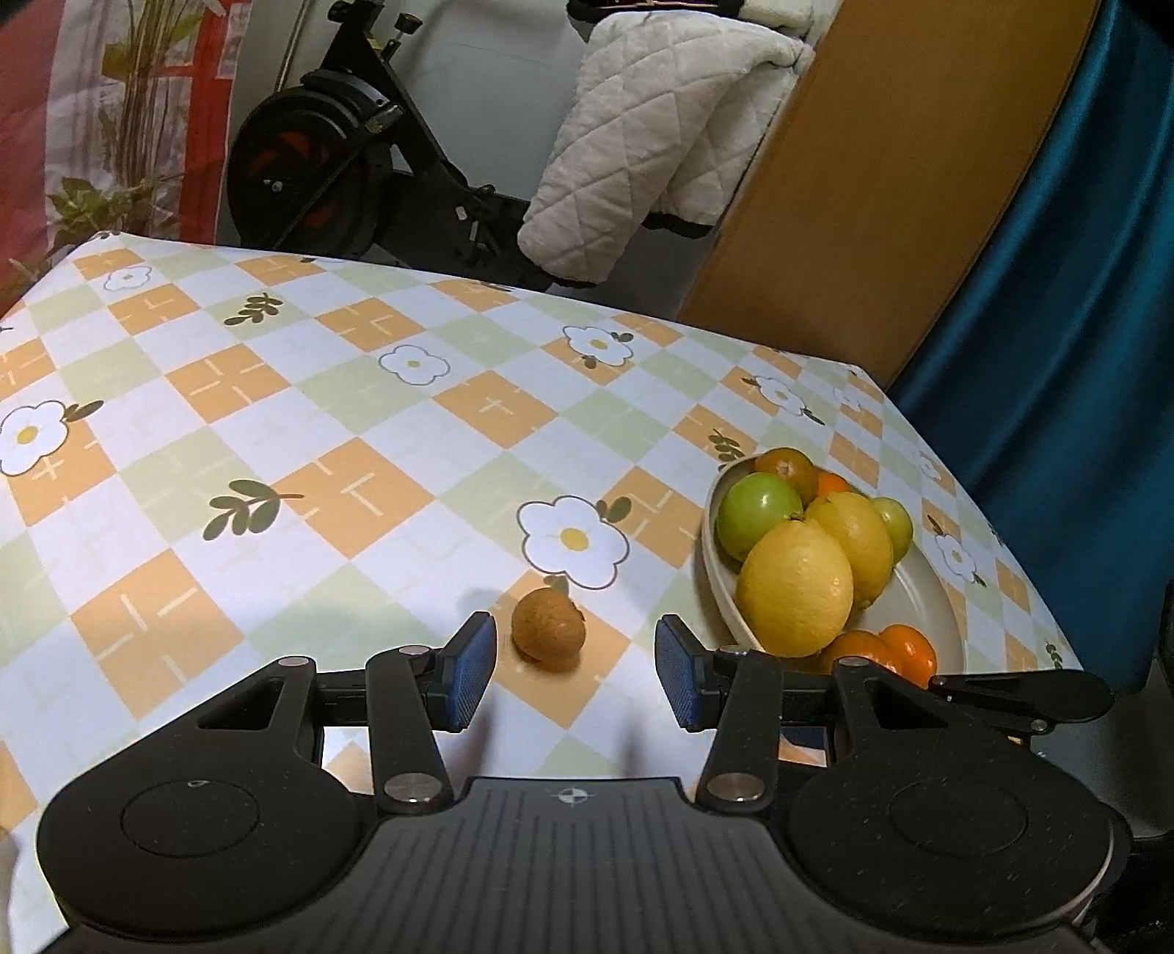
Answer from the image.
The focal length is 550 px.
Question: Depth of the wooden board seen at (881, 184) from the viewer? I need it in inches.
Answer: 20.0

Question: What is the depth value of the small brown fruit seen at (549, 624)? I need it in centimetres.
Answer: 19.6

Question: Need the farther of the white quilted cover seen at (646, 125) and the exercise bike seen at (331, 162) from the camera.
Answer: exercise bike

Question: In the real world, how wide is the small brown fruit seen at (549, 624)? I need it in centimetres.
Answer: 2.9

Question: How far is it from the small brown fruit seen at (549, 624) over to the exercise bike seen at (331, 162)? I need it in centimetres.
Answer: 111.3

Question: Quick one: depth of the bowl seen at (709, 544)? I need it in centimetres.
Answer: 25.1

